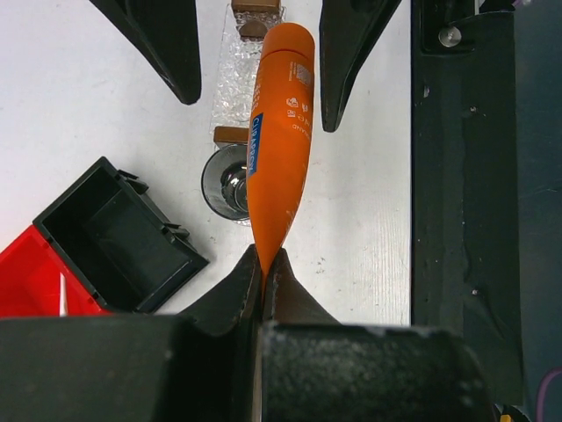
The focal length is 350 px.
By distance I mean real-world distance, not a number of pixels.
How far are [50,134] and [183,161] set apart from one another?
210 mm

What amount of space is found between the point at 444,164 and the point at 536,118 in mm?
138

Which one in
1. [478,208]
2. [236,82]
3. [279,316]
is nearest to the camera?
[279,316]

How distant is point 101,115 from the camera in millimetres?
505

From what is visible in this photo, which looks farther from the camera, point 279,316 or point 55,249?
point 55,249

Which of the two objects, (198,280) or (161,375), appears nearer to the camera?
(161,375)

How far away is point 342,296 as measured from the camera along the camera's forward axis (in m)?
0.459

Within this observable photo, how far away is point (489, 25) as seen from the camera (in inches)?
18.55

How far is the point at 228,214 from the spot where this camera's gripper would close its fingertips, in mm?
229

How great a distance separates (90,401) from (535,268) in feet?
1.782

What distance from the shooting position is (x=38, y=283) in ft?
1.587

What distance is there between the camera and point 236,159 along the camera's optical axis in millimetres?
399

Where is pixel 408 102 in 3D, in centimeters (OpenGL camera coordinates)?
(17.8, 15.5, -47.2)

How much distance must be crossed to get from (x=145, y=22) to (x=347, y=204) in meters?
0.365

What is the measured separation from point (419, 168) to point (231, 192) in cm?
25.3

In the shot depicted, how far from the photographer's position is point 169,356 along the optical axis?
0.110ft

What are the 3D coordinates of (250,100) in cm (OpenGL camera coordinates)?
(-4.0, 16.1, -48.7)

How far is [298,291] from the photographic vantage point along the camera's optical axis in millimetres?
94

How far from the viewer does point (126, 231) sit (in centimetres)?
48.5

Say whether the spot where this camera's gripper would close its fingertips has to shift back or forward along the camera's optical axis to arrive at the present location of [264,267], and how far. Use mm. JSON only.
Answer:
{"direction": "back", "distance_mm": 35}

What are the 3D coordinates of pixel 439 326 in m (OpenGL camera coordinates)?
(0.208, -0.145, -0.445)

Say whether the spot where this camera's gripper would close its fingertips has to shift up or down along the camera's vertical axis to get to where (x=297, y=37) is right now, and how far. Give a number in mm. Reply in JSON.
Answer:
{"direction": "up", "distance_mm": 106}

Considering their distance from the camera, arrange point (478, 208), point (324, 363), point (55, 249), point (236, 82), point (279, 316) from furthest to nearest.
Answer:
point (236, 82)
point (478, 208)
point (55, 249)
point (279, 316)
point (324, 363)

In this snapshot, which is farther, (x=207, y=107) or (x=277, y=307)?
(x=207, y=107)

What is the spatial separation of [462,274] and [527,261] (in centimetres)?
8.5

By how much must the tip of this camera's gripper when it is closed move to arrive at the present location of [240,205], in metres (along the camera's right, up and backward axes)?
(-0.045, 0.030, -0.293)

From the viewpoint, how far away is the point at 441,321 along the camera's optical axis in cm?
44.5
